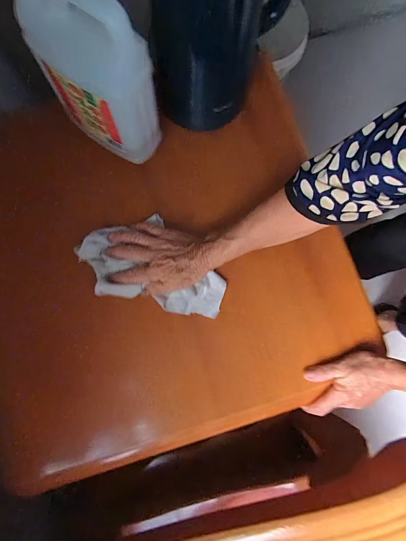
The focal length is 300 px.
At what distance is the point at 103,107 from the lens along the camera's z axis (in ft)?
1.130

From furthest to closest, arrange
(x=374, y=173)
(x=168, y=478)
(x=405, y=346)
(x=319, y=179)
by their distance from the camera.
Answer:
(x=405, y=346)
(x=168, y=478)
(x=319, y=179)
(x=374, y=173)

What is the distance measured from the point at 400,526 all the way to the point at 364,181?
0.376 metres

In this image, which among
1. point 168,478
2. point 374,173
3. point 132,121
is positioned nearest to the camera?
point 374,173

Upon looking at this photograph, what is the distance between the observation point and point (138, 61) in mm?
309

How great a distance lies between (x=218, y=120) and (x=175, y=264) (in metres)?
0.333

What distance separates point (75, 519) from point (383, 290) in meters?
0.963

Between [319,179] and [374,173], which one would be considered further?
[319,179]

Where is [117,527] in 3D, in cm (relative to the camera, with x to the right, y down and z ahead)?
(-16.5, 48.9, 54.3)

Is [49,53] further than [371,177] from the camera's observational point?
Yes

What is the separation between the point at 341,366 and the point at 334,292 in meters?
0.105

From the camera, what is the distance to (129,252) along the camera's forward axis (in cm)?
42.0

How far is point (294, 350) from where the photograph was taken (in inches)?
17.17

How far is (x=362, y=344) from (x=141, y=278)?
331 millimetres

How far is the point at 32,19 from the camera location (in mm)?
292

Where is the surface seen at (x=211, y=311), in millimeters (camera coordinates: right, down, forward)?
(11, 61, 433)

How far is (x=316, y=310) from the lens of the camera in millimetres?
448

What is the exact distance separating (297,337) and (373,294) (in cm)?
62.0

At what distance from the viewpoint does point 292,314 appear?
0.446m

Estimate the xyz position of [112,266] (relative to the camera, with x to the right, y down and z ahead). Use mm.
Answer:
(-131, -5, 417)

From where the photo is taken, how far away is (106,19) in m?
0.264

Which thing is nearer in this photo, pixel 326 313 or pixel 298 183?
pixel 298 183

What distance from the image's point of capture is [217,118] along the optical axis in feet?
1.874
